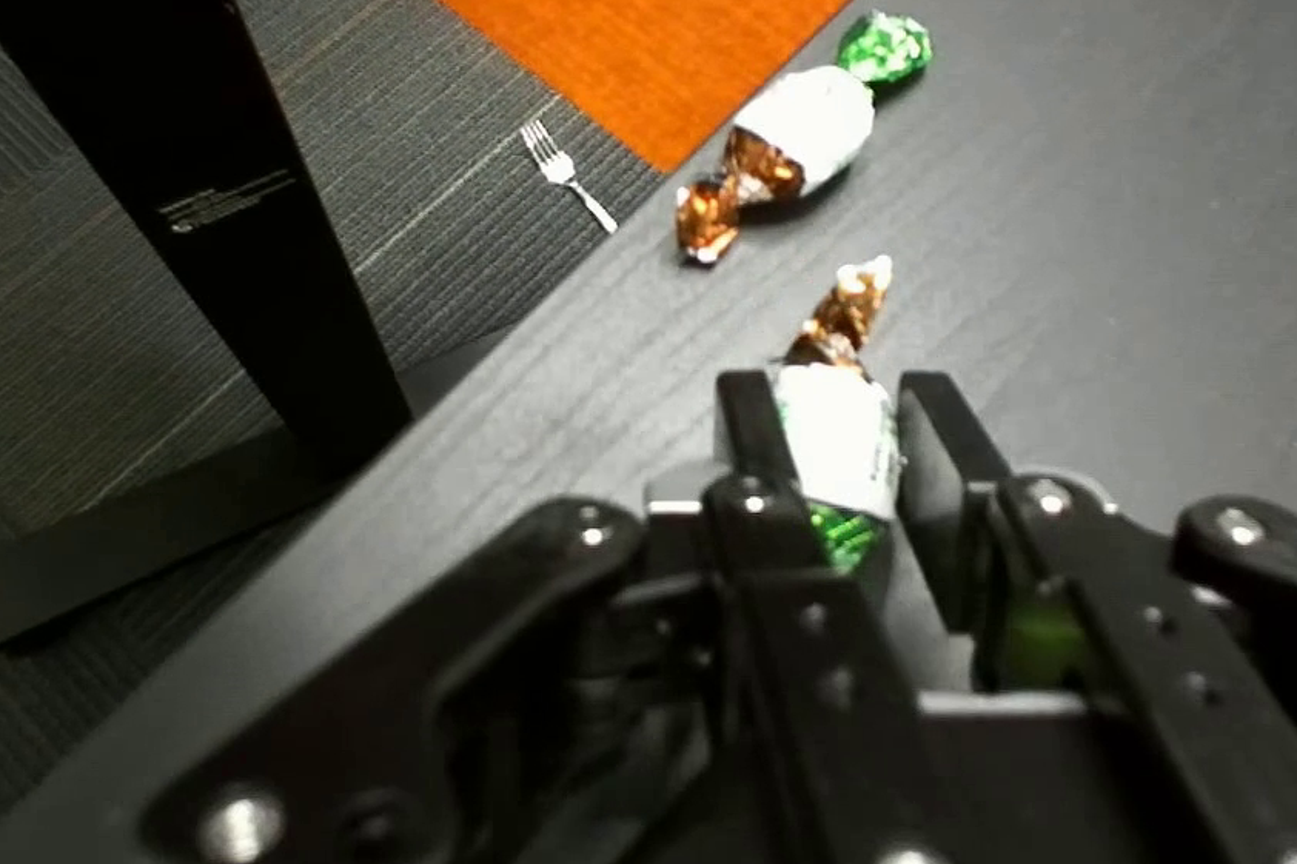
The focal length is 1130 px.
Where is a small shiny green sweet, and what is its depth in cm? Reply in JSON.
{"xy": [886, 45], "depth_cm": 21.8}
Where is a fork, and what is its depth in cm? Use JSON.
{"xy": [558, 168], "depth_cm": 109.3}
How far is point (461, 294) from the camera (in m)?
1.035
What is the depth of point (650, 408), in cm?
19.3
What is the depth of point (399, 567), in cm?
18.0
